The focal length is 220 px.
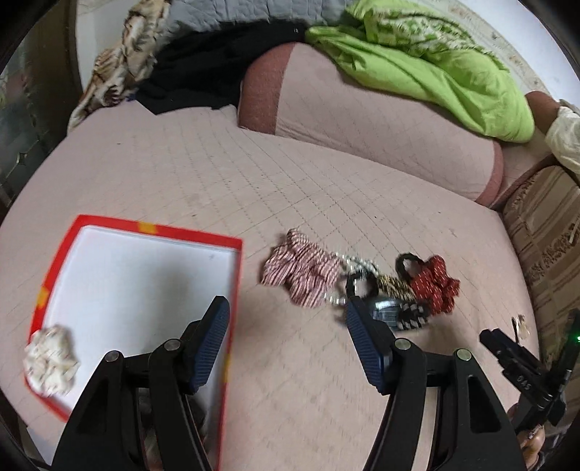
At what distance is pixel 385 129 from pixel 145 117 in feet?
1.844

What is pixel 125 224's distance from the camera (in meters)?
0.231

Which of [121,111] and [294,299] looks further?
[121,111]

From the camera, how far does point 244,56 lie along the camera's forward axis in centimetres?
36.9

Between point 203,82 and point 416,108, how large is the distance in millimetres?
510

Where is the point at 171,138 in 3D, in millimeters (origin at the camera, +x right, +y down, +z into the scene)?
(-233, -207, 369)

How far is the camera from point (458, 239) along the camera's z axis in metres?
0.366

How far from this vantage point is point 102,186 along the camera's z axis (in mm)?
284

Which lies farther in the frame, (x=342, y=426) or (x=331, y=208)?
(x=331, y=208)

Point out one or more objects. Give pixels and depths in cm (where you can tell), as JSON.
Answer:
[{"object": "cream dotted scrunchie", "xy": [51, 359]}, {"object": "green cloth", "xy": [435, 73]}, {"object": "red-rimmed white tray", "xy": [234, 274], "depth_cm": 23.9}, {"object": "striped cushion", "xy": [547, 246]}, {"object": "red dotted scrunchie", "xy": [435, 284], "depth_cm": 25.5}, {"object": "pink bolster", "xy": [381, 120], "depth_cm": 40.5}]

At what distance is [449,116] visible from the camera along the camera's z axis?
378mm

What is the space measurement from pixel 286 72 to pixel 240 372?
1.726 feet

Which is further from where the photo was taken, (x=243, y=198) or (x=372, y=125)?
(x=372, y=125)

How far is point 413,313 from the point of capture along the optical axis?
8.96 inches

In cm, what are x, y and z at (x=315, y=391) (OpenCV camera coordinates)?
(2.8, 15.6, 19.4)

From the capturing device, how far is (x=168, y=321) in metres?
0.200

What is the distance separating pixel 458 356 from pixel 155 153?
475 mm

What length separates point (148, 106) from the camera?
1.343 ft
